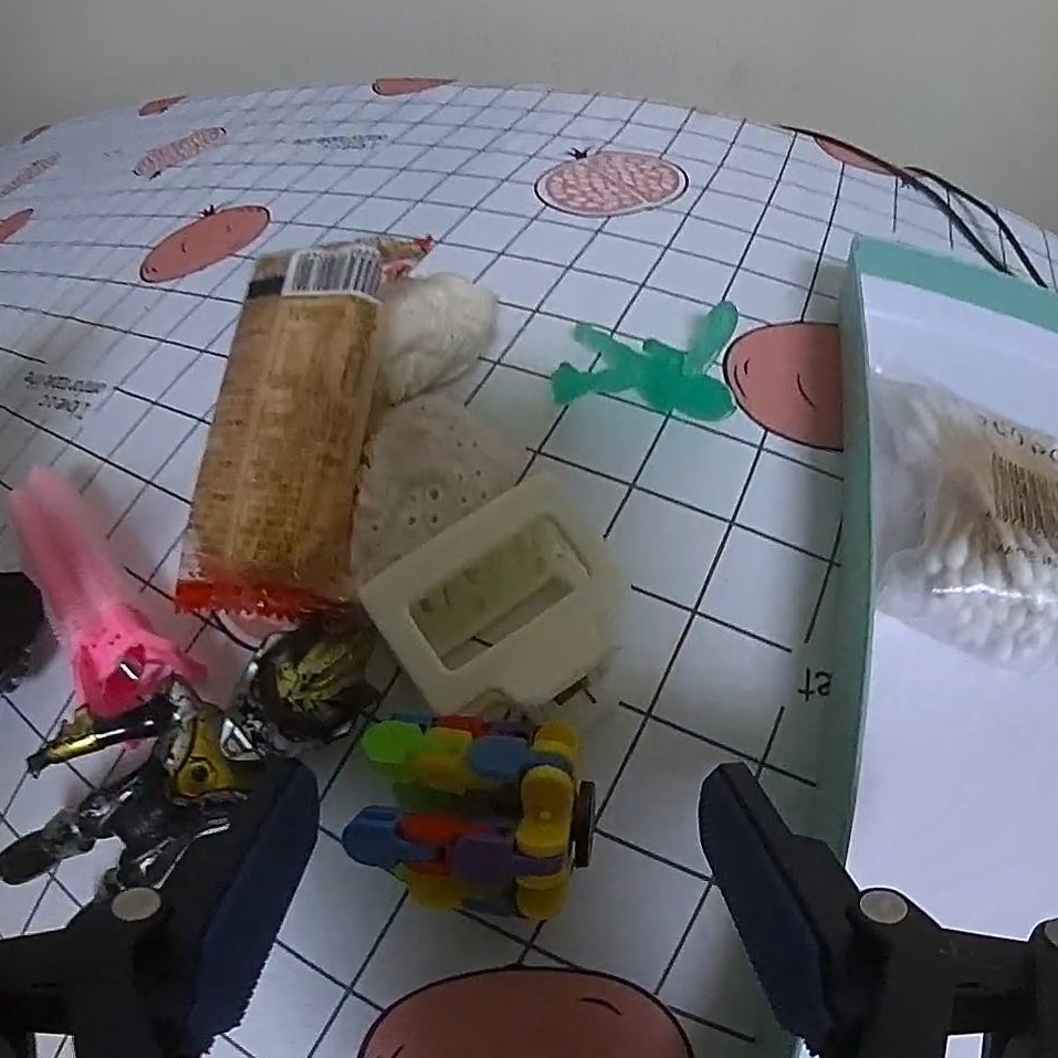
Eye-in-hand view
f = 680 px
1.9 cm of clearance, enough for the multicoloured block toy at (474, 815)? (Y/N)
N.

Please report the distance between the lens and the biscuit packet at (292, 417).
The depth is 14.3 cm.

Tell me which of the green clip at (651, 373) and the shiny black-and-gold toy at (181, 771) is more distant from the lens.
That would be the green clip.

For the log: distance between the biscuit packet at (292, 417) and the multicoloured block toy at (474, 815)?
About 9.2 cm, straight-line.

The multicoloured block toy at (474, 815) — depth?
11.5 cm from the camera.

